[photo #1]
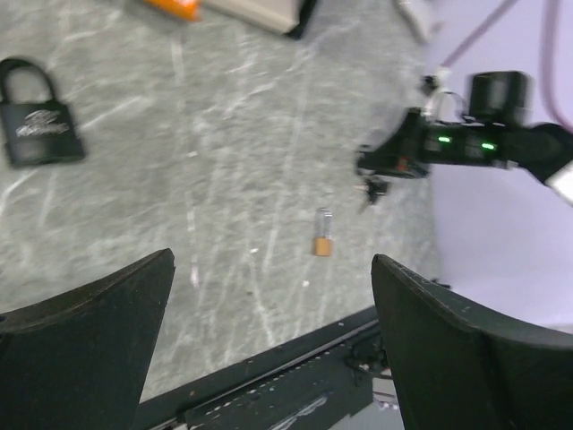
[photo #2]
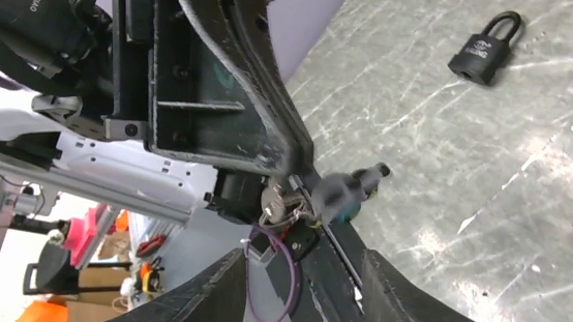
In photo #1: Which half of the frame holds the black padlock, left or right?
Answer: left
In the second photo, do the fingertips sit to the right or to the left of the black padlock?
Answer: left
